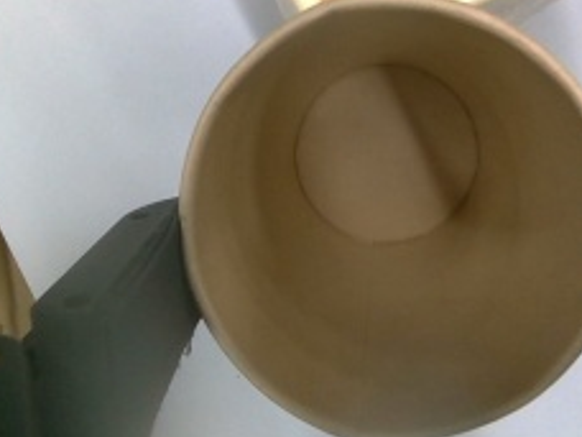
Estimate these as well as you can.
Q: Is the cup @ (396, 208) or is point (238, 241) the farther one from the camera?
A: cup @ (396, 208)
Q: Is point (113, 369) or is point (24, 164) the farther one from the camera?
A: point (24, 164)
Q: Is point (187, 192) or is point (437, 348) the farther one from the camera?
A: point (437, 348)
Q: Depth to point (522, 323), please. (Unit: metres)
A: 0.094
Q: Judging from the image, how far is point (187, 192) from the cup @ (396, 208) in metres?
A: 0.096
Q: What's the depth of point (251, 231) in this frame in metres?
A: 0.110
